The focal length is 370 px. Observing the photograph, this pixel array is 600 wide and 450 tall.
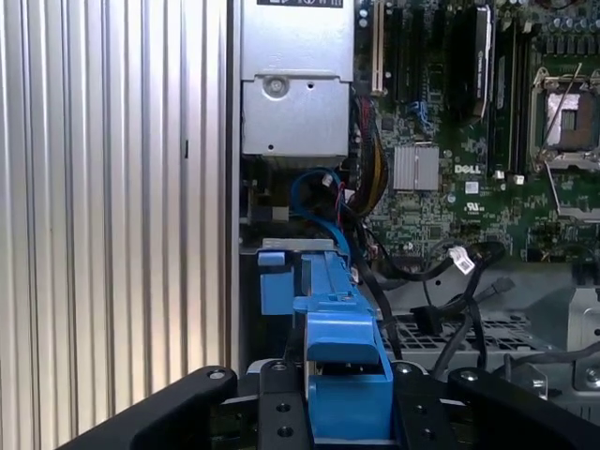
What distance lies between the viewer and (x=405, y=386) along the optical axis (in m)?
0.104

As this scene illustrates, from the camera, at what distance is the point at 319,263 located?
20.8 centimetres

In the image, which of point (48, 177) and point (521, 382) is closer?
point (521, 382)

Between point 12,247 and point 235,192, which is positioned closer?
point 235,192

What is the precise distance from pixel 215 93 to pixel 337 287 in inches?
11.75

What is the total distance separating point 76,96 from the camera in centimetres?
37.9

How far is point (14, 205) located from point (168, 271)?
175mm

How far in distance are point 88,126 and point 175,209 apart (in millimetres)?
124

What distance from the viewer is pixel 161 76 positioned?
381mm

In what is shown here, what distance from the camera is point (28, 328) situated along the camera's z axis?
1.285 feet

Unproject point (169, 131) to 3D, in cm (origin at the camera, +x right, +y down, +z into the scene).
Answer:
(-13.7, -10.2, 38.4)

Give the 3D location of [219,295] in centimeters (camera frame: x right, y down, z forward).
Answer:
(-8.6, 7.0, 39.4)

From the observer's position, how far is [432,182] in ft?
1.174

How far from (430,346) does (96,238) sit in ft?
1.133

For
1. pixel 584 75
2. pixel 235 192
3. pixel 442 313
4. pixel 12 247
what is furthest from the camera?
pixel 12 247

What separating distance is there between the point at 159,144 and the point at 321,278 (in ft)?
0.930

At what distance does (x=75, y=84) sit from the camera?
378 mm

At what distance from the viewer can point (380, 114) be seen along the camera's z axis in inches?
14.21

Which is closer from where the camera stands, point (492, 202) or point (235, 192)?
point (235, 192)

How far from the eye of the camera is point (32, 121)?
14.94 inches

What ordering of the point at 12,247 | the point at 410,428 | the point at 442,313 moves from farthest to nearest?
1. the point at 12,247
2. the point at 442,313
3. the point at 410,428

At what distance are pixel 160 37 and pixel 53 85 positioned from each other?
0.121 meters

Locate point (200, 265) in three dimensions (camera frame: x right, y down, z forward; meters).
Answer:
(-0.107, 0.038, 0.392)
